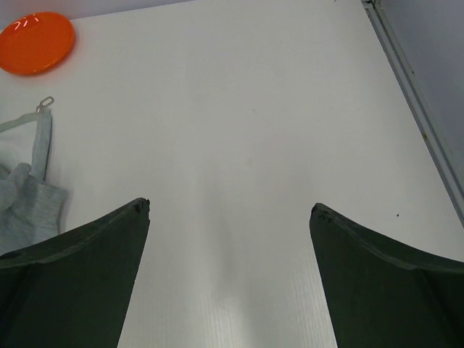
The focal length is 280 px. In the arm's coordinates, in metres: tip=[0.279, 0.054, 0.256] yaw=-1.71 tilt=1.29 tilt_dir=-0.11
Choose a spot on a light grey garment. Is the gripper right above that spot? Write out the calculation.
Light grey garment: at (31, 202)
Going straight down, the gripper lands at: (249, 262)
Error right in the picture ≈ -0.312 m
Error up in the picture ≈ 0.080 m
Picture right, in the arm's axes = (cos(yaw), sin(yaw)) = (cos(-1.71), sin(-1.71)) = (-0.139, -0.990)
Picture up, in the arm's axes = (-sin(yaw), cos(yaw)) = (0.990, -0.139)
Move = error right · picture right + error up · picture up = -0.312 · (-0.139, -0.990) + 0.080 · (0.990, -0.139) = (0.123, 0.298) m
Goal = tip + move = (0.279, 0.054) + (0.123, 0.298) = (0.402, 0.352) m
Length of the move = √(0.123² + 0.298²) = 0.322 m
Lined up (within 0.02 m)? 0.322 ≥ 0.02, so no
